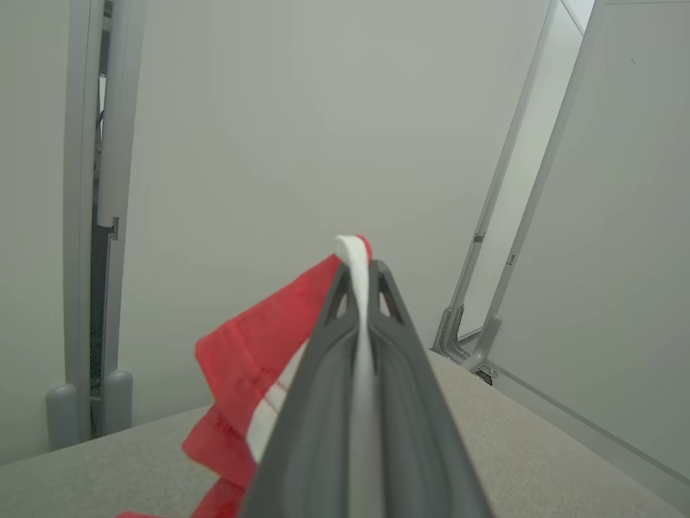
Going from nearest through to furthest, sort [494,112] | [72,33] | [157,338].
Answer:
[72,33]
[157,338]
[494,112]

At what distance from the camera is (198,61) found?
500 millimetres

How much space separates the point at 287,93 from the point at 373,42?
0.205m

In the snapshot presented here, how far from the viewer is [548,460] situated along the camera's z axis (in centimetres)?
45.2

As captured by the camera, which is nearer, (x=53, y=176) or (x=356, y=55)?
(x=53, y=176)

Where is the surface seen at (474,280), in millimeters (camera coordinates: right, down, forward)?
(420, 67, 1115)

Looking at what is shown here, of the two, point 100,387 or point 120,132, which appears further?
point 100,387

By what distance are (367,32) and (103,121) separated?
45.7 cm

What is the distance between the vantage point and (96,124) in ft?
1.501

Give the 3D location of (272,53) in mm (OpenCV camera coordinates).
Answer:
(-113, -324, 550)

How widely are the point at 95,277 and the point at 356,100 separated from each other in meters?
0.525

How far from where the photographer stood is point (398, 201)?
82.8cm

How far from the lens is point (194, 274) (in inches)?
24.11

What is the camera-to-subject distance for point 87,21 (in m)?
0.410

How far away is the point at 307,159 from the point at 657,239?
2.841ft

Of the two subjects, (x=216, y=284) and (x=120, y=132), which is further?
(x=216, y=284)

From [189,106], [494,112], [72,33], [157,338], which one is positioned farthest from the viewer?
[494,112]

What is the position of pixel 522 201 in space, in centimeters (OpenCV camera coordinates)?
(56.7, -18.6, 108.1)

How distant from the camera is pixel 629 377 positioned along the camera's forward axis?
0.818 metres

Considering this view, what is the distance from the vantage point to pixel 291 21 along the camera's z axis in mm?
548

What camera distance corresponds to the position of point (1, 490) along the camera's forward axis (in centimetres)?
29.8

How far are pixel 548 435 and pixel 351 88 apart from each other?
0.667m

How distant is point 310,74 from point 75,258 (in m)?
0.453
